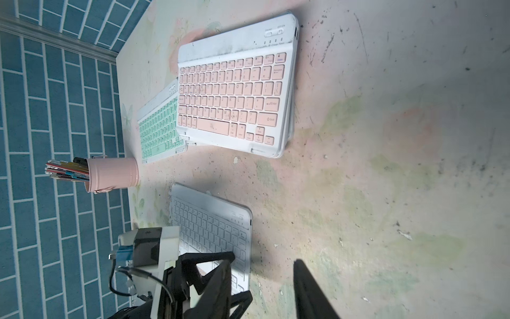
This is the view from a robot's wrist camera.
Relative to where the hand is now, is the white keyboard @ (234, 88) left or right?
I'd say left.
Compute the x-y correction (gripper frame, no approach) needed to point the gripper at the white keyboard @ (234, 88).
Go 34 millimetres to the left and 65 millimetres up.
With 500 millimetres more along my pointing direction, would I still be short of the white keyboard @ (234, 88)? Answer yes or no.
No.
